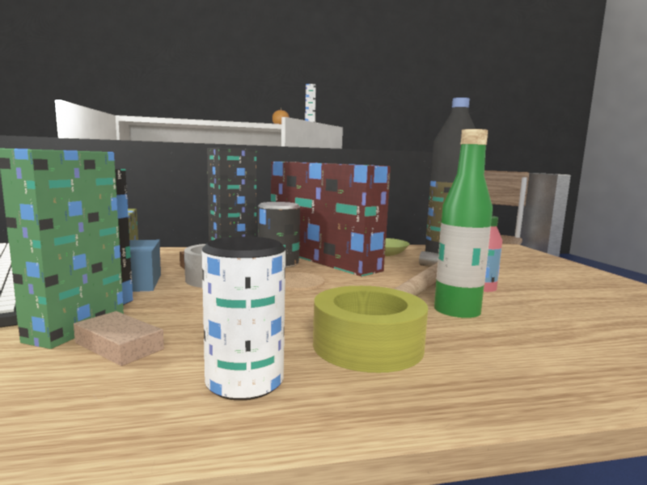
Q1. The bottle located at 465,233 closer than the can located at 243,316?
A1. Nope

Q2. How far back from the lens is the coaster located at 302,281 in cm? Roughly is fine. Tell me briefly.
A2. About 66 centimeters.

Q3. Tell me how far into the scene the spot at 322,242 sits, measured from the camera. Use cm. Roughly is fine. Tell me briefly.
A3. Somewhere near 77 centimeters.

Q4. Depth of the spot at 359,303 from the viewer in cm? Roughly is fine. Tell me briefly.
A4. The spot at 359,303 sits about 48 centimeters away.

